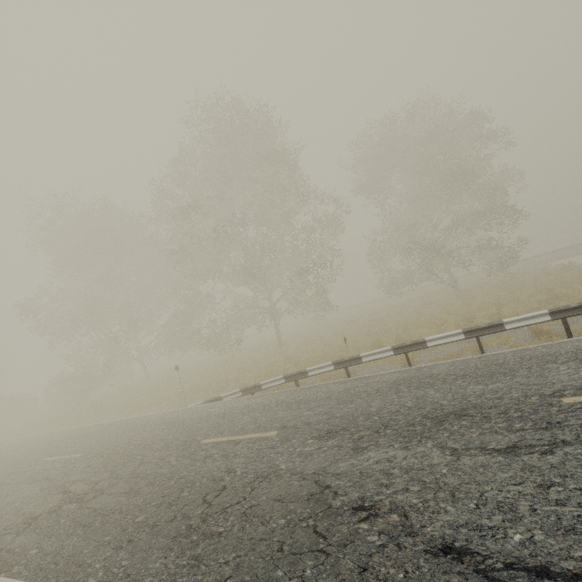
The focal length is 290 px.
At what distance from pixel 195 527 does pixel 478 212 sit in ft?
72.9

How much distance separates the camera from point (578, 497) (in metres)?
2.88

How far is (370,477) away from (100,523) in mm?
4790

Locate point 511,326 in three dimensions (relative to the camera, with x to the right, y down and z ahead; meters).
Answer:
(5.89, 0.96, 7.78)

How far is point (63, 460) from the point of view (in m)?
9.42

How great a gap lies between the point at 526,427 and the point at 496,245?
21933mm

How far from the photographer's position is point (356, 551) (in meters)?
3.06

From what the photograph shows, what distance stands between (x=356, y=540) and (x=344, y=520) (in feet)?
1.07

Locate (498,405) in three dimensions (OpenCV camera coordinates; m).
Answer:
(3.52, 1.93, 4.93)

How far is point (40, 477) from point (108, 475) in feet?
10.6

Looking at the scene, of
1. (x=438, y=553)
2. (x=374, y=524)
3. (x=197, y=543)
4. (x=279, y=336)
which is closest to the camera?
(x=438, y=553)

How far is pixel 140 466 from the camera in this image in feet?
23.0

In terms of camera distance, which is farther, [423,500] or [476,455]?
[476,455]

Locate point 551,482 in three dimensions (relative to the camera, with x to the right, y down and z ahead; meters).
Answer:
(2.82, 2.07, 3.14)

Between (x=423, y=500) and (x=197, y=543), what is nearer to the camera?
(x=423, y=500)

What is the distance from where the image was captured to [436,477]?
3.72 m

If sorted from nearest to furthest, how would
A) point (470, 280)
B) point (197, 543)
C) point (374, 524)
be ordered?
point (374, 524) < point (197, 543) < point (470, 280)

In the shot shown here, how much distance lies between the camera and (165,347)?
2566 cm

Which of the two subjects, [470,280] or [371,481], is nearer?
[371,481]

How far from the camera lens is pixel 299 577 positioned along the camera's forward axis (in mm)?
2980

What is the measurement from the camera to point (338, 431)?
5.72 m

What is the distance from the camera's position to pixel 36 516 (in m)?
6.12

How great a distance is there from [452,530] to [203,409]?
956cm
